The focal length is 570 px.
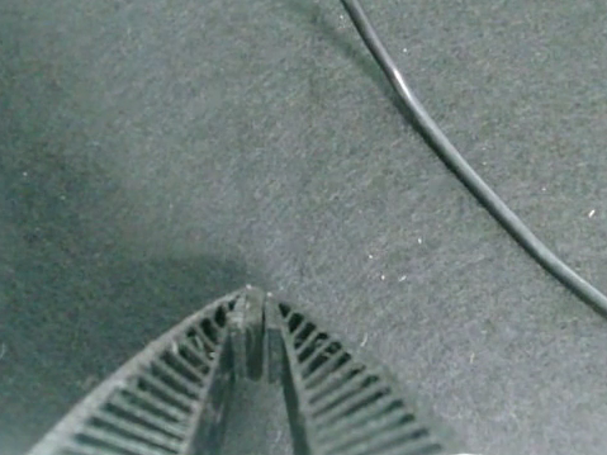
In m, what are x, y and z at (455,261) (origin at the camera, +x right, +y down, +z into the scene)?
(0.038, 0.009, 0.148)

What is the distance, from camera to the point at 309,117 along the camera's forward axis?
154 mm

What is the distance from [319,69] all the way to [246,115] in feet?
0.08

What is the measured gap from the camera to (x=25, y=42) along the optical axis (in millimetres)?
157

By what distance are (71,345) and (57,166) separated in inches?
1.85

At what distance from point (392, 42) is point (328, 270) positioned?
64mm

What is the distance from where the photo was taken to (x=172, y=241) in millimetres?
149

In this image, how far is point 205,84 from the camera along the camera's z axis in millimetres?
155

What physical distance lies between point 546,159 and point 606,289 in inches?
1.40

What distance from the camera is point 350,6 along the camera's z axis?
0.16m

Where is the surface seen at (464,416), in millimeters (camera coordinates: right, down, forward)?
(39, 45, 142)

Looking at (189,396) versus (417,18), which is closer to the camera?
(189,396)

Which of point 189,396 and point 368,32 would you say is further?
point 368,32

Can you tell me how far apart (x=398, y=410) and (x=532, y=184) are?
8.4 centimetres

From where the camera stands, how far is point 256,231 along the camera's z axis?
0.15 m

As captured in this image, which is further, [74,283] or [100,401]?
[74,283]

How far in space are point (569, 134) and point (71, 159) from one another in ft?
0.43

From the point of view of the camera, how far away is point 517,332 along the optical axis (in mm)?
145

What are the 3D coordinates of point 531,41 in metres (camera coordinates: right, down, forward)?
(0.061, -0.050, 0.157)

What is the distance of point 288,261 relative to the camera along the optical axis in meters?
0.15

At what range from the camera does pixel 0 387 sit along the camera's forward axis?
14.3 centimetres
